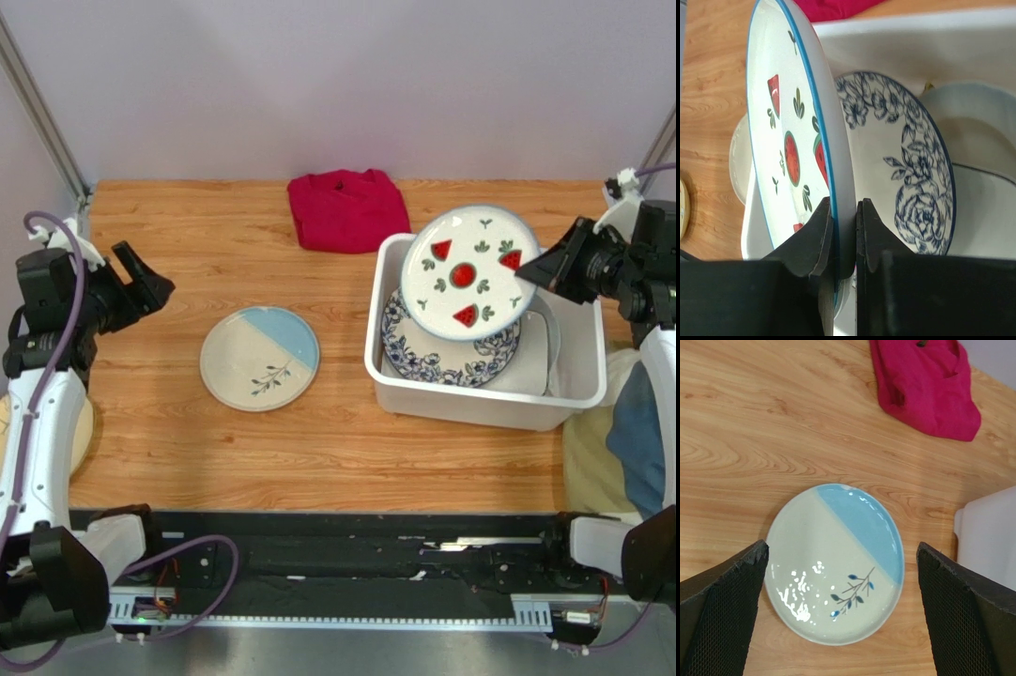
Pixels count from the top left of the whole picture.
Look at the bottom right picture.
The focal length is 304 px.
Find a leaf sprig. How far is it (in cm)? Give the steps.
Location: (856, 589)
Endpoints: (831, 616), (873, 569)
Span in pixels = sqrt((873 - 831)^2 + (616 - 569)^2) = 63 px
Real span: about 8.8 cm
Depth = focal length * real span / span in pixels = 304 * 8.8 / 63 = 42.5 cm
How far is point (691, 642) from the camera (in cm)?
7.5
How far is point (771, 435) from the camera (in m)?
0.392
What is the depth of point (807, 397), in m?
0.429
